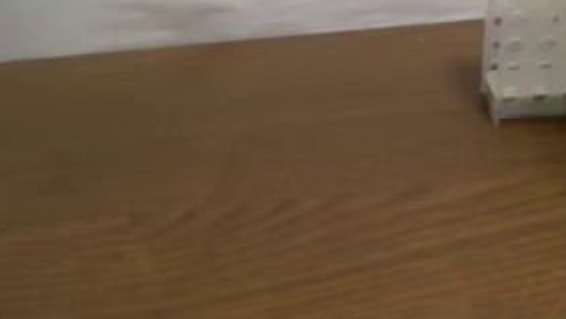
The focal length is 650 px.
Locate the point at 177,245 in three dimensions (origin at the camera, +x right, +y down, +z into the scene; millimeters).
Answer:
(-61, 50, 389)

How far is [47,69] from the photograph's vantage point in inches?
24.35

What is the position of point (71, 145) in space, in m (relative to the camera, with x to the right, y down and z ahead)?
(-0.158, -0.011, 0.495)

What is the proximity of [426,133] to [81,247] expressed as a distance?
0.800ft

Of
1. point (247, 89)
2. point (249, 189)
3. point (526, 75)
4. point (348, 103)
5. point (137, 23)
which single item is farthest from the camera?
point (137, 23)

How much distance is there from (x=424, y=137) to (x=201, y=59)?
24.1 cm

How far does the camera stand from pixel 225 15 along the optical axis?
2.039ft

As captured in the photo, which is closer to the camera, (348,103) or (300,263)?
(300,263)

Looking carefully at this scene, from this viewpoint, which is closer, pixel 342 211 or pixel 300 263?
pixel 300 263

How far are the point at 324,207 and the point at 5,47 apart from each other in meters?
0.395

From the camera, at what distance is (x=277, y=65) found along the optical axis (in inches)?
22.87

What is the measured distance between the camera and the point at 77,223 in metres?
0.415

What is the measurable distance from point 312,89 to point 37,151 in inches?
8.59

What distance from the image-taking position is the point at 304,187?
1.399ft

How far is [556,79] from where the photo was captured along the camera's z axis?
461 millimetres

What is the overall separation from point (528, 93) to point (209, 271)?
26.6 cm

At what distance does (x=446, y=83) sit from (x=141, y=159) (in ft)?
0.821

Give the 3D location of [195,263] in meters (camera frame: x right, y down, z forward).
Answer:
(-0.048, 0.058, 0.374)

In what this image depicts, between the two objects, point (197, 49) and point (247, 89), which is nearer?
point (247, 89)

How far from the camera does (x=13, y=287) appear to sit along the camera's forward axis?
1.224ft

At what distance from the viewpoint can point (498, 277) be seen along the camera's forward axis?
34.3cm

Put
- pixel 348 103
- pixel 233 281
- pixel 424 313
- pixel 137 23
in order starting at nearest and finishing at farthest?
1. pixel 424 313
2. pixel 233 281
3. pixel 348 103
4. pixel 137 23

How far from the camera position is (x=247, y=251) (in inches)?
14.90
